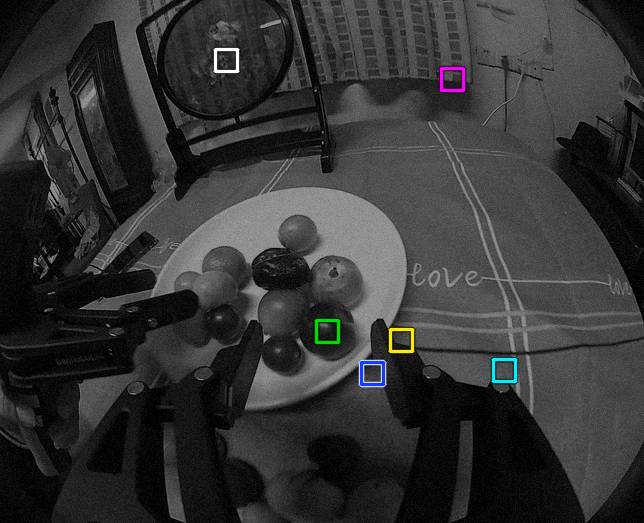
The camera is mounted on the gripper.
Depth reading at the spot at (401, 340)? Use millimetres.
174 millimetres
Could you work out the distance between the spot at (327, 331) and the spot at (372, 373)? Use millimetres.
50 millimetres
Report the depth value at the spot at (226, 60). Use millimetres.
327 millimetres
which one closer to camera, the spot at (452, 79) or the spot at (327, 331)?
The spot at (327, 331)
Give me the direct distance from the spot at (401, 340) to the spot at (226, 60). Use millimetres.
524 millimetres
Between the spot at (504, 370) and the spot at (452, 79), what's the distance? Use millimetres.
958 millimetres
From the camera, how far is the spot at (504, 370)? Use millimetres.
130 millimetres
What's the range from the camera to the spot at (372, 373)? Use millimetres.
161 millimetres
